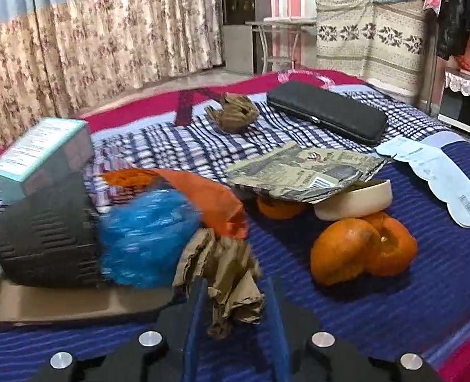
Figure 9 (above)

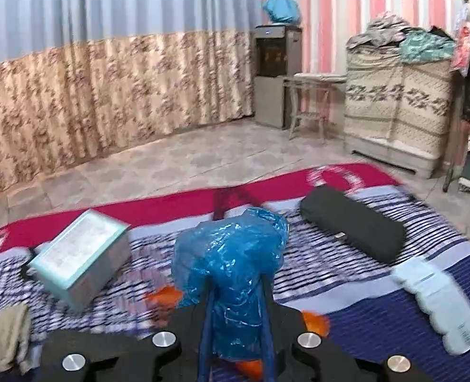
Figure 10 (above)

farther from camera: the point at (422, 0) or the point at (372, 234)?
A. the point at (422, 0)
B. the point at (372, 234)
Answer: A. the point at (422, 0)
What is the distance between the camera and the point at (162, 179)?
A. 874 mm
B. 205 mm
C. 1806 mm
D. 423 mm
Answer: C. 1806 mm
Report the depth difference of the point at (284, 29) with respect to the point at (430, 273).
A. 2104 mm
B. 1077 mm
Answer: A. 2104 mm
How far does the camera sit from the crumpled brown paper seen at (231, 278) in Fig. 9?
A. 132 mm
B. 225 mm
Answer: A. 132 mm
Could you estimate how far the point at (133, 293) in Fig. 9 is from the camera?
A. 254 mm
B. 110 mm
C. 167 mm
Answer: C. 167 mm
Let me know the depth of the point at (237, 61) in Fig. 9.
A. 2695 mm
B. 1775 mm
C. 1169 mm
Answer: A. 2695 mm
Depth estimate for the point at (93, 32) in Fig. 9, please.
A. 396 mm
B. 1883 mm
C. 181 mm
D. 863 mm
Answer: B. 1883 mm
